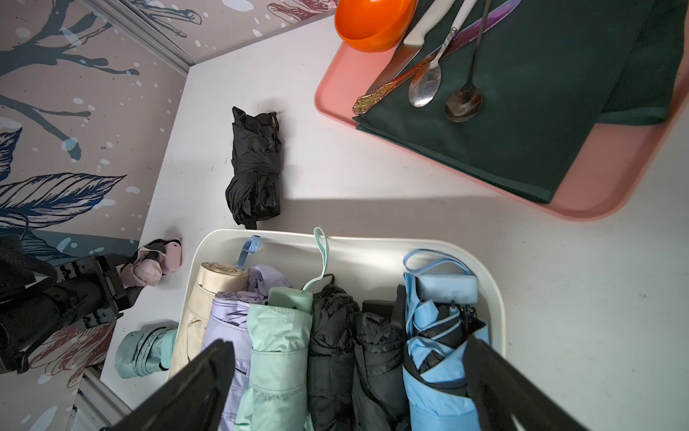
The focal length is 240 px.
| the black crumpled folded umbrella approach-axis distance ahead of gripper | 27.8 centimeters |
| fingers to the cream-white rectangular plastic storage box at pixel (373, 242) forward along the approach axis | 13.6 centimeters |
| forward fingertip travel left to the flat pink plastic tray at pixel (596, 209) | 13.3 centimeters |
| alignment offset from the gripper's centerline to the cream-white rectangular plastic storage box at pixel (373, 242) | 2.5 centimeters right and 4.1 centimeters down |
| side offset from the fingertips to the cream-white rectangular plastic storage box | 2.5 centimeters right |
